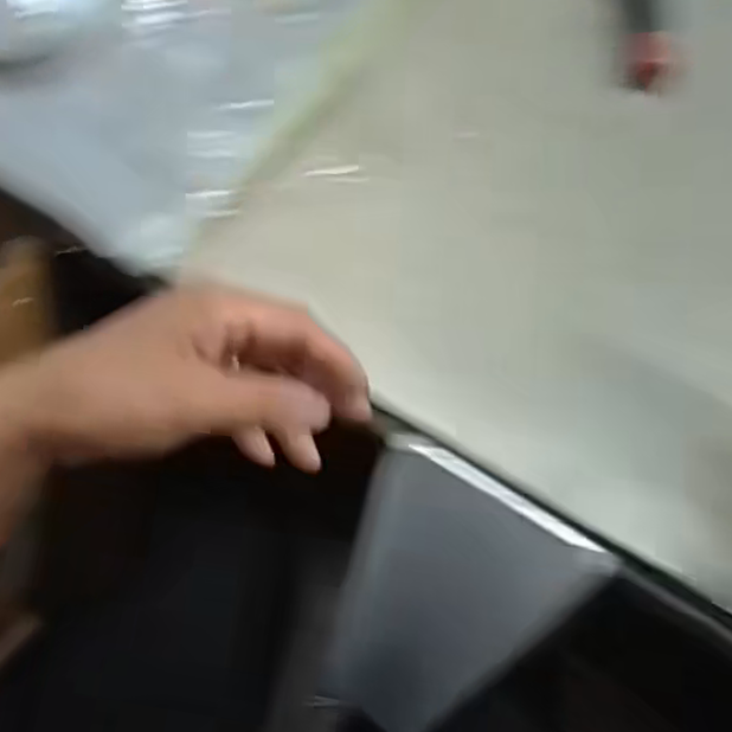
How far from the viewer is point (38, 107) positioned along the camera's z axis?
1.728 ft

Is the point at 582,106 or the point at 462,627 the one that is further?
the point at 582,106

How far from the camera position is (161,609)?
76.8cm

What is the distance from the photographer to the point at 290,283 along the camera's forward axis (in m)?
0.48

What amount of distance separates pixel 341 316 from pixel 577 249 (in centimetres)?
14.5

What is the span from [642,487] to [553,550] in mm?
60

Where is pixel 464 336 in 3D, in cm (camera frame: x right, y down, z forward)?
(5.5, -1.8, 49.9)

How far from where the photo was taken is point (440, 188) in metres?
0.53

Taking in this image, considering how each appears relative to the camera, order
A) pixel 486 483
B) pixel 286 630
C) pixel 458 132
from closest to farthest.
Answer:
1. pixel 486 483
2. pixel 458 132
3. pixel 286 630

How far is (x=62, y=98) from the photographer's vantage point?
0.53 metres

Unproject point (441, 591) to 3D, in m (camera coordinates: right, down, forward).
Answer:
(0.039, 0.126, 0.490)

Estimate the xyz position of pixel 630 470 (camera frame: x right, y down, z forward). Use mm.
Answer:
(140, 56, 488)

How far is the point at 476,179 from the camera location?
1.750ft

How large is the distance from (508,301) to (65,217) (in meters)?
0.28

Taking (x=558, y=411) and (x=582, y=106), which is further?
(x=582, y=106)

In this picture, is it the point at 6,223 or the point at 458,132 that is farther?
the point at 6,223

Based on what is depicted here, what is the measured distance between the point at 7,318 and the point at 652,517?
412 millimetres

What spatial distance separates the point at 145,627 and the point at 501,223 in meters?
0.49

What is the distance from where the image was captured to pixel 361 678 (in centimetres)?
49.7

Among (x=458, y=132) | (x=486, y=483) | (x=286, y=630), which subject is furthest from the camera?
(x=286, y=630)

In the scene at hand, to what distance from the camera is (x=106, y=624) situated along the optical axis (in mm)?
721

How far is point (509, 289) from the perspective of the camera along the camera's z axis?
509 mm

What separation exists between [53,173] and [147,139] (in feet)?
0.22
